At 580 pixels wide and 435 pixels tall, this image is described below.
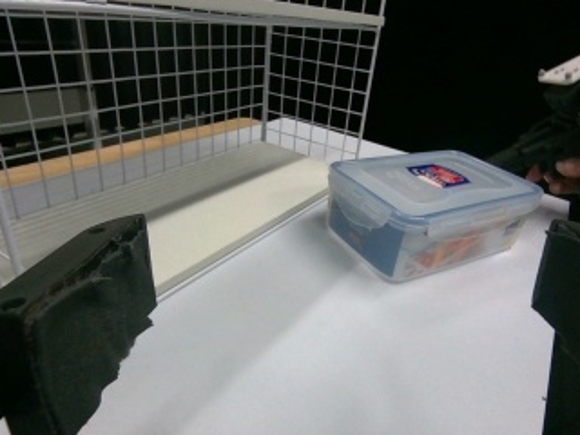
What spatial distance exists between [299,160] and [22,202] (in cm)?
31.2

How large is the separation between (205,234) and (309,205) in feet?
0.444

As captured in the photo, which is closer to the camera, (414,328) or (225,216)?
(414,328)

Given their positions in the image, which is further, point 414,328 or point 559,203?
point 559,203

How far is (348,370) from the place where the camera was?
0.248 meters

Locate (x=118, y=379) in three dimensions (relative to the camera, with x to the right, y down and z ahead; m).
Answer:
(-0.098, 0.093, 0.228)

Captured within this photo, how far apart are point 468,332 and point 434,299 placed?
0.039 meters

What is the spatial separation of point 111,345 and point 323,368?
0.639 ft

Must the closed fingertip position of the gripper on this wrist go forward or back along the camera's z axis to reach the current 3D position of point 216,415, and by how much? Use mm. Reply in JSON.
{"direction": "forward", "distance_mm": 100}

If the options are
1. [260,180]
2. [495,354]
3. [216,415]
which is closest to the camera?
[216,415]

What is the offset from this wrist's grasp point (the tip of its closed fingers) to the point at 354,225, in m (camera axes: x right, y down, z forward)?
(0.044, 0.000, 0.240)

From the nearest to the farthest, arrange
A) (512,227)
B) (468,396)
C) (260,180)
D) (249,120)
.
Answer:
(468,396), (512,227), (260,180), (249,120)

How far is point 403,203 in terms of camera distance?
1.034 feet

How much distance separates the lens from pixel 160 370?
236mm

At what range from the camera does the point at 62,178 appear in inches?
16.86

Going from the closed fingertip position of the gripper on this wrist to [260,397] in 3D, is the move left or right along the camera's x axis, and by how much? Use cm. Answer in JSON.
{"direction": "left", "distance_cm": 3.1}

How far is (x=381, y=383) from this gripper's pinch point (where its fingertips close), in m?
0.164

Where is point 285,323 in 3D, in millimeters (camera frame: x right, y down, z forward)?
(-3, 75, 280)

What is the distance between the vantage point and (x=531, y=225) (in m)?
0.454

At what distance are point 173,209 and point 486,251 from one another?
1.006 feet

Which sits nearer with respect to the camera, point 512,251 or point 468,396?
point 468,396

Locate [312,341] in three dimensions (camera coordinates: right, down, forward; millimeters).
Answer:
(16, 85, 267)

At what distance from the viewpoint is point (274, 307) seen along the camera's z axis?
29.5cm

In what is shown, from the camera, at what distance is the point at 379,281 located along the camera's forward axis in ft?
1.091

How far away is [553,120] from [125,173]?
0.491 meters

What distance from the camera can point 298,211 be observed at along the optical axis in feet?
1.393

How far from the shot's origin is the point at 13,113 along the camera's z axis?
0.429m
